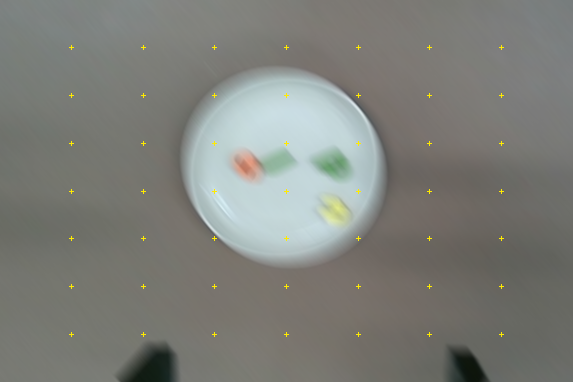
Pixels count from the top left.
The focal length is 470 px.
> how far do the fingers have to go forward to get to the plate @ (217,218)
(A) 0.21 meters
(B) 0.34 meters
B
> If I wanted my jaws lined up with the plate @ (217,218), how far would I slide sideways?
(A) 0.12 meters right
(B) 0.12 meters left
B
